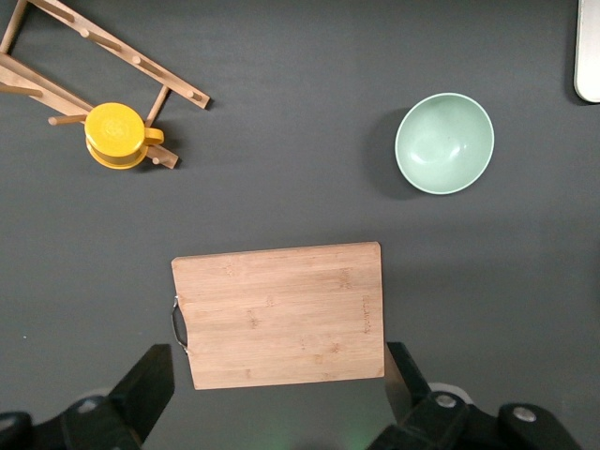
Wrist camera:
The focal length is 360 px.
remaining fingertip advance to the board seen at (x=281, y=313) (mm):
421
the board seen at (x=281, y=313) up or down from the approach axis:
down
